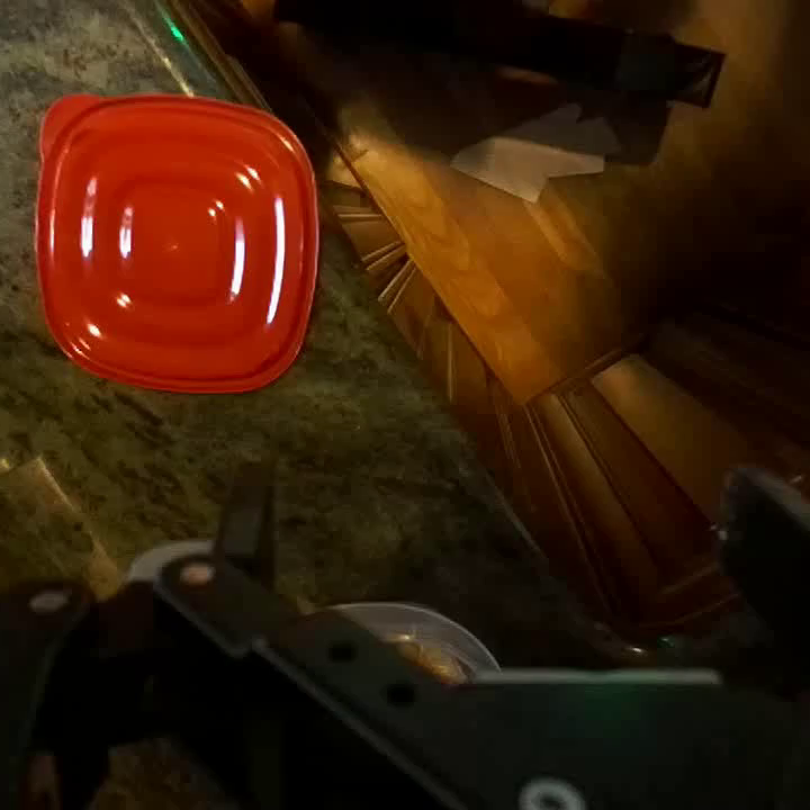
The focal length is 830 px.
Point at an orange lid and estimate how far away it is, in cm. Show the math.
Location: (178, 243)
Edges: (177, 96), (177, 393)
Apparent size = 393 - 96 = 297 px
True size ≈ 16.5 cm
Depth = focal length * true size / apparent size = 830 * 16.5 / 297 = 46.1 cm
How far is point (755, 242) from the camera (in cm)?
120.6
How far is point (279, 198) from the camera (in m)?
0.452
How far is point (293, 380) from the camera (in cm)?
48.5
